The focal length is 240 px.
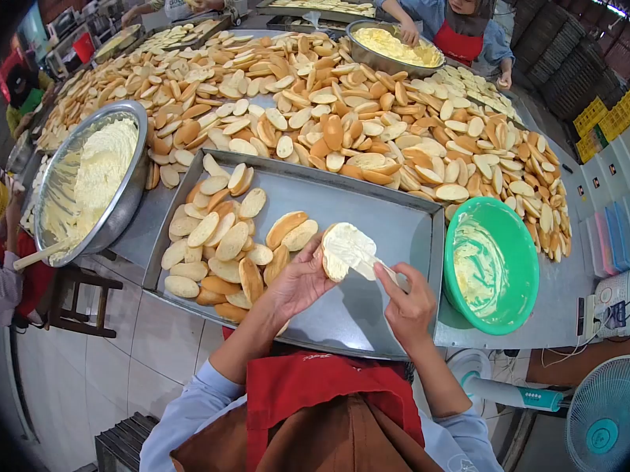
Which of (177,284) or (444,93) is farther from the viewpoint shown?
(444,93)

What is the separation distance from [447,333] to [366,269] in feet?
1.073

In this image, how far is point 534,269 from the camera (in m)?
0.420

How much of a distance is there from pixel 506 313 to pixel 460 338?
0.438ft

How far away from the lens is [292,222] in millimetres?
513

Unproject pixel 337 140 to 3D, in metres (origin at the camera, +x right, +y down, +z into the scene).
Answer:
(0.050, -0.218, 0.523)

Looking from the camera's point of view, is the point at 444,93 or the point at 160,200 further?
the point at 444,93

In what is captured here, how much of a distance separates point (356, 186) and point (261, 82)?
471 millimetres

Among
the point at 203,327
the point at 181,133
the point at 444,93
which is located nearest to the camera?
the point at 181,133

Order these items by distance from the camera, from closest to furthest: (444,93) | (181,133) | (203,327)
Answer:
(181,133) → (444,93) → (203,327)

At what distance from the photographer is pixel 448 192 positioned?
0.526 m

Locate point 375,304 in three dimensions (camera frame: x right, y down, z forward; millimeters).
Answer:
(123, 143, 480)

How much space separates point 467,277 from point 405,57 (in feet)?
2.377

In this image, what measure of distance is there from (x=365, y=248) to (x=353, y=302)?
191 millimetres

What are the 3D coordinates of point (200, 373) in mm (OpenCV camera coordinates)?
(-186, 221, 312)

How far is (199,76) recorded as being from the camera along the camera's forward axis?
60.5 centimetres

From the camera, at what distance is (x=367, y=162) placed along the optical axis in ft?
1.795

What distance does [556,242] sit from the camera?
518 mm

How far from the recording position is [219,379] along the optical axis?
300 mm

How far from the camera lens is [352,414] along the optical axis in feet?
0.600

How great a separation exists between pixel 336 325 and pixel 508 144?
785mm

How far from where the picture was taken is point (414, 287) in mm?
311
